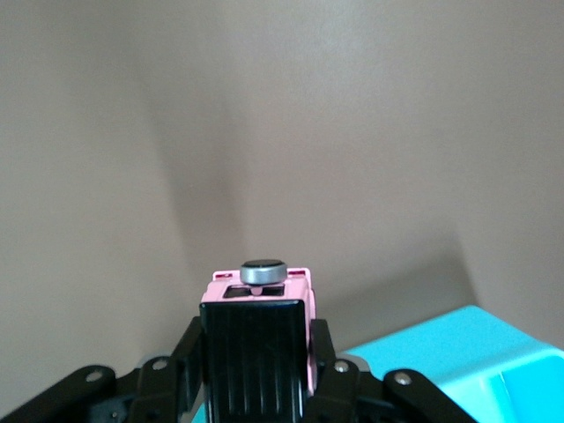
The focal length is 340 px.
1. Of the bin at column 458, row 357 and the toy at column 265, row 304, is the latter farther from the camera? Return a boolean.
false
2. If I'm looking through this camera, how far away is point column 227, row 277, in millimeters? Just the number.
173
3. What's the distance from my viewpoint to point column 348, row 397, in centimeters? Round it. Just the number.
10
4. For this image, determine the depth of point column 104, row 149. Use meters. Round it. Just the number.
0.31
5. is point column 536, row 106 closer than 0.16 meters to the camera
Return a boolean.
false
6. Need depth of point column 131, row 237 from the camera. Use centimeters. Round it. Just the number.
32
